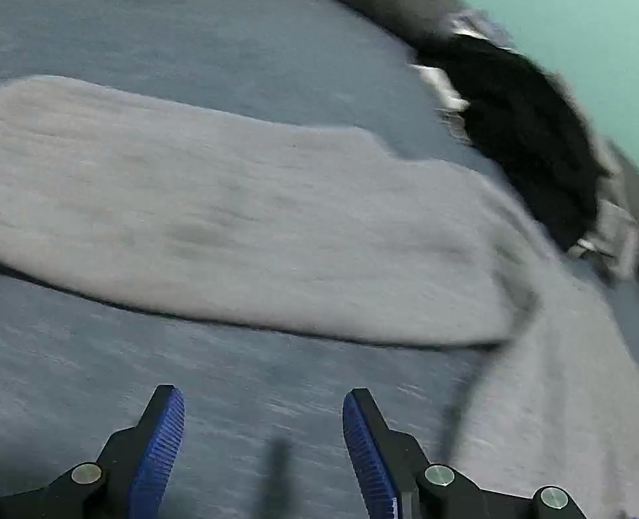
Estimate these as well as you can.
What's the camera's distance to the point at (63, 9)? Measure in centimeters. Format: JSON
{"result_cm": 28.8}
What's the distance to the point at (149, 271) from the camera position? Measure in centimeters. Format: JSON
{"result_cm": 19.1}
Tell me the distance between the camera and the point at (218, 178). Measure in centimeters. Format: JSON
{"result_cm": 24.5}
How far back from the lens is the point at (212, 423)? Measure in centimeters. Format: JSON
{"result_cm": 17.0}
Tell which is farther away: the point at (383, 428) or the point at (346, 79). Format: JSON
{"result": "point at (346, 79)"}
